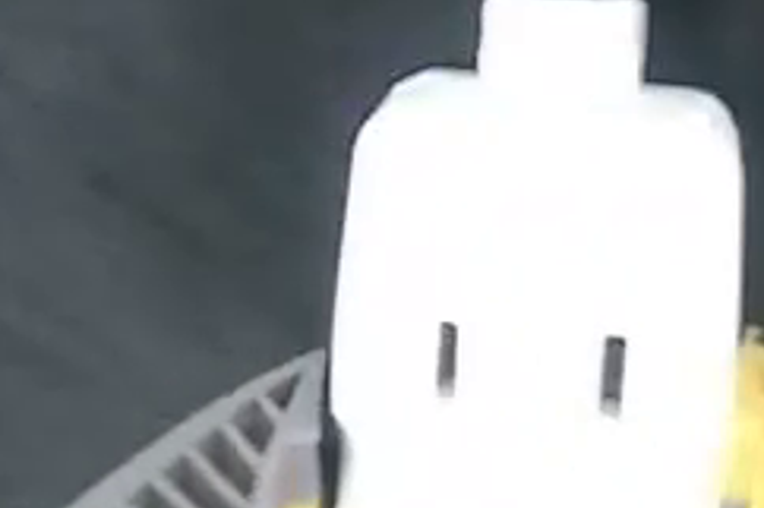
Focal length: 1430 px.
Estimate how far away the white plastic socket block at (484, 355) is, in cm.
10.2
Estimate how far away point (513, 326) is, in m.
0.102
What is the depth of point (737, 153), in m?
0.103
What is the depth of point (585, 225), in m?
0.101
